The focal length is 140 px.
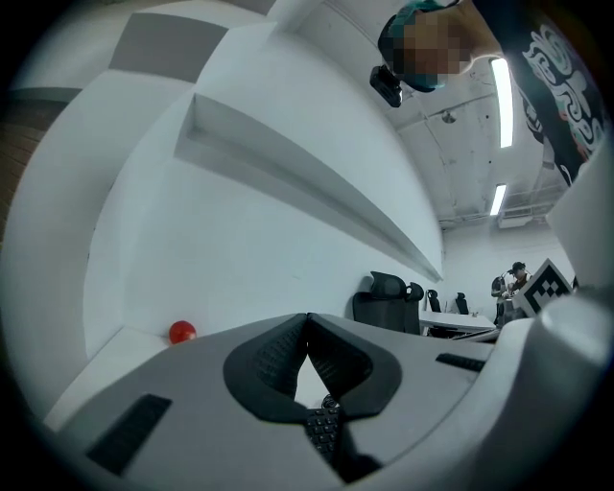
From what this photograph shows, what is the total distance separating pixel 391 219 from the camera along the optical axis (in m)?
0.91

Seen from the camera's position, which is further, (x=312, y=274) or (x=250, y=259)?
(x=312, y=274)

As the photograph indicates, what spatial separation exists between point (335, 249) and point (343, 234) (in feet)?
0.40

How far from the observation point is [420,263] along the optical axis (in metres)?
1.93

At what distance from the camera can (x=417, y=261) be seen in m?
1.84

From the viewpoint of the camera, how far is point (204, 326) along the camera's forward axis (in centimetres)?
38.4

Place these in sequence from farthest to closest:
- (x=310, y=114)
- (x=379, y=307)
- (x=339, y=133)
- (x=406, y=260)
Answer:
(x=406, y=260) > (x=379, y=307) > (x=339, y=133) > (x=310, y=114)

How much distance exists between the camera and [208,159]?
0.43 meters

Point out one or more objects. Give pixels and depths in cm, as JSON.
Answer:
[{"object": "white wall", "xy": [241, 250], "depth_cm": 48.9}]

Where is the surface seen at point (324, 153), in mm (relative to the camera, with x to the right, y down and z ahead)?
(73, -385, 556)

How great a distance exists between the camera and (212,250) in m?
0.43

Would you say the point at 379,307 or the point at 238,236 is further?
the point at 379,307

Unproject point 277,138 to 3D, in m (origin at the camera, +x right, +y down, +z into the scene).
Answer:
(-0.108, -0.386, 0.456)

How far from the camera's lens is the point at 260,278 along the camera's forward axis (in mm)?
520

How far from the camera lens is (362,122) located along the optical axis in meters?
0.88

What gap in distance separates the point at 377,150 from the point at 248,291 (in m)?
1.26

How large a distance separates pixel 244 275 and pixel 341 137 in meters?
0.81
